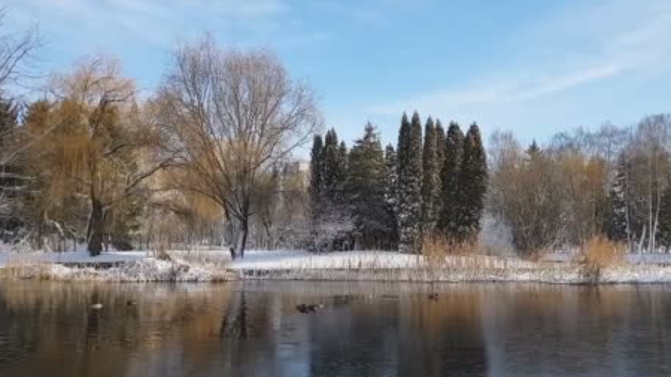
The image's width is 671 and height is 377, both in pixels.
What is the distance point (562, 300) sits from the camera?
69.0ft

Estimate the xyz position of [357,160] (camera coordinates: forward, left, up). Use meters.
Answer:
(48.62, -1.45, 1.88)

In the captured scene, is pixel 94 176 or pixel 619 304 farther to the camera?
pixel 94 176

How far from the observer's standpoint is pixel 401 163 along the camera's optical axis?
45.4 meters

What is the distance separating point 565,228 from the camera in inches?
1901

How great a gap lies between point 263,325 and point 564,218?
3706cm

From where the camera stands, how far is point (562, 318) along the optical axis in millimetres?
16540

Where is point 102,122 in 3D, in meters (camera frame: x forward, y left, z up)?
(39.18, 12.24, 3.45)

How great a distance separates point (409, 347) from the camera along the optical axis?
12.8 metres

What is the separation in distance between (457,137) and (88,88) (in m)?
23.0

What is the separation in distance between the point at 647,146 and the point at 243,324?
144ft

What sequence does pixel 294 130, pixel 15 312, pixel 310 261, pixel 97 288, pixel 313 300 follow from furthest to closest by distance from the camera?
pixel 294 130 > pixel 310 261 > pixel 97 288 > pixel 313 300 > pixel 15 312

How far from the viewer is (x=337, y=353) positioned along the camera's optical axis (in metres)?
12.2

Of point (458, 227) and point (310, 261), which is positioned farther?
point (458, 227)

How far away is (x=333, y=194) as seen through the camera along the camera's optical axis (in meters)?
47.6

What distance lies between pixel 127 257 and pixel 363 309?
2318cm

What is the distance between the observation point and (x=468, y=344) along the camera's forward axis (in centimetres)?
1297

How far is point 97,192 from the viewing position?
39250 mm

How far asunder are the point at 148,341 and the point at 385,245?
113ft

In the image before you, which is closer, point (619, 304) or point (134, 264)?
point (619, 304)

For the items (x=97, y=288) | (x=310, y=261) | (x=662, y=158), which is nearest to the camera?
(x=97, y=288)

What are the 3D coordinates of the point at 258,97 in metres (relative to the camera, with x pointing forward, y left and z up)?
(38.62, 4.01, 4.76)

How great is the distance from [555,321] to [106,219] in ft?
100
